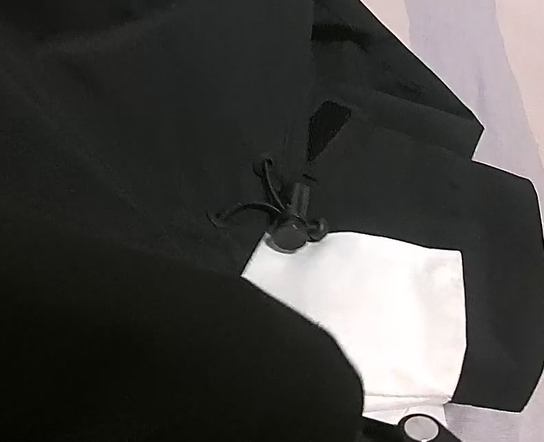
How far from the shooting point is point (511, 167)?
0.341m

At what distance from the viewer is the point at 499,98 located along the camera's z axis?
37.9 centimetres

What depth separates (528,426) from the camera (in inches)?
9.40

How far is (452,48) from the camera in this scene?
0.385m

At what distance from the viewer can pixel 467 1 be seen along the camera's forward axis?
0.433m

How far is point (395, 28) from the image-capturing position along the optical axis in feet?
1.203

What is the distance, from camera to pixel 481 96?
0.368 metres
